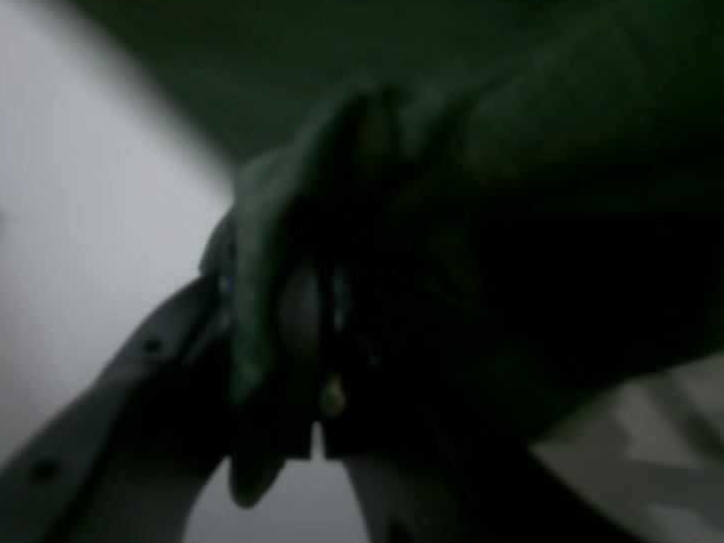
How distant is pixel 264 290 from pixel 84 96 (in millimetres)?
177

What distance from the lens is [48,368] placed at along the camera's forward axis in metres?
0.296

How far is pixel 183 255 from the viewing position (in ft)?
0.760

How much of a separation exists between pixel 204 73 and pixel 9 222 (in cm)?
16.3

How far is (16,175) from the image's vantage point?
25.5 centimetres

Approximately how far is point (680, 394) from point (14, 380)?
340 mm

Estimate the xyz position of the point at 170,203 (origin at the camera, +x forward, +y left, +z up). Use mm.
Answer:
(222, 81, 29)

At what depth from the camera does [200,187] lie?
211 mm

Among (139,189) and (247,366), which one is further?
(139,189)

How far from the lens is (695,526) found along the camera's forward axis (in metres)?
0.185

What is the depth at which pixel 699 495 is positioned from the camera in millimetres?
180

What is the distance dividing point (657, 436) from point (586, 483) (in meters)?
0.030

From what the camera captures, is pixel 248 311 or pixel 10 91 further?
pixel 10 91

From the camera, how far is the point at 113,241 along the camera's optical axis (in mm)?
245

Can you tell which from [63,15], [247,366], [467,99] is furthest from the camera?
[63,15]

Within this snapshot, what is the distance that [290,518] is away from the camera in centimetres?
26.2

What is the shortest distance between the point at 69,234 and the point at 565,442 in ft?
0.766

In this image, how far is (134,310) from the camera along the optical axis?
0.257 m

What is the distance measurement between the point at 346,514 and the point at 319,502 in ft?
0.045

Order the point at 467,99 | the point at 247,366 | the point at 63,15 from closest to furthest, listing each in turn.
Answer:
the point at 247,366 < the point at 467,99 < the point at 63,15

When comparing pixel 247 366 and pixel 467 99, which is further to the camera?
pixel 467 99

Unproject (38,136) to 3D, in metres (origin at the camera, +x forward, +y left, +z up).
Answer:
(0.238, 0.151, 0.064)

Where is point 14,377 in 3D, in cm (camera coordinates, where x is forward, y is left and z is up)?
(31.0, 21.7, -6.6)
